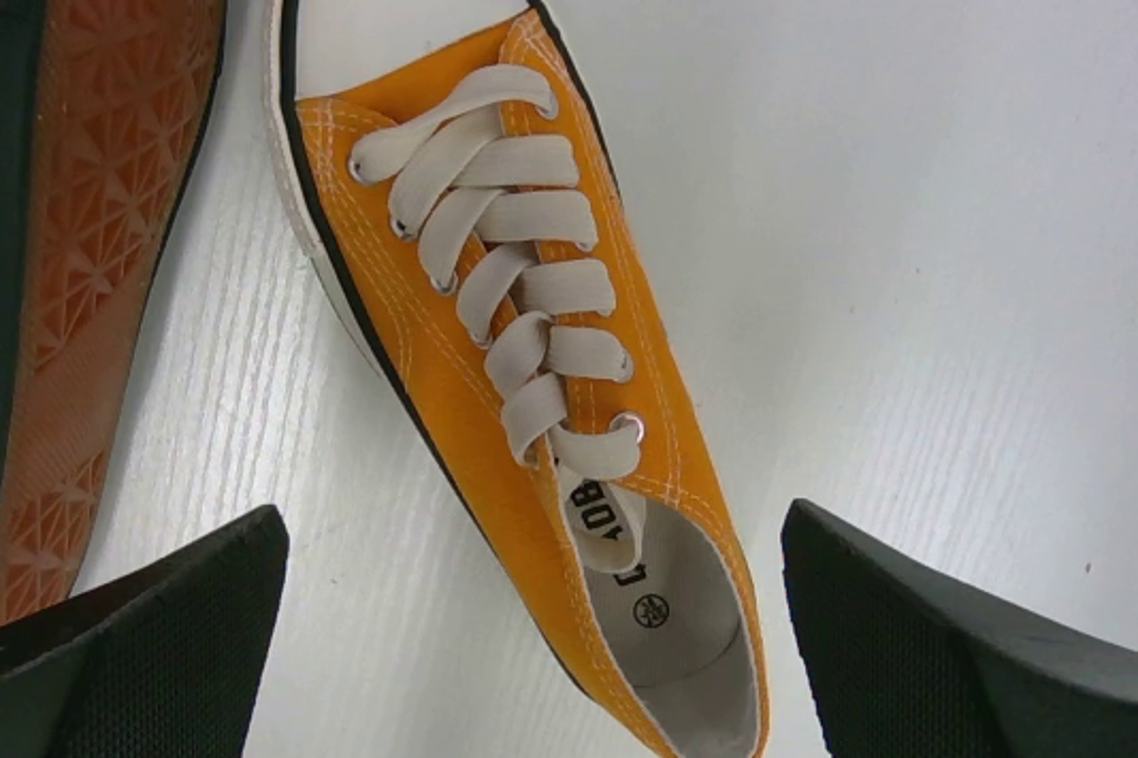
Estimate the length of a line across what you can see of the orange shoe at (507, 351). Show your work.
True size ~ 7.4 cm
Endpoints: (397, 391), (652, 300)
Size in pixels = sqrt((652 - 397)**2 + (391 - 300)**2) = 271 px
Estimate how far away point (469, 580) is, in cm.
27.6
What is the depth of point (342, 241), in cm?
22.0
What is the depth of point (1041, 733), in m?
0.07
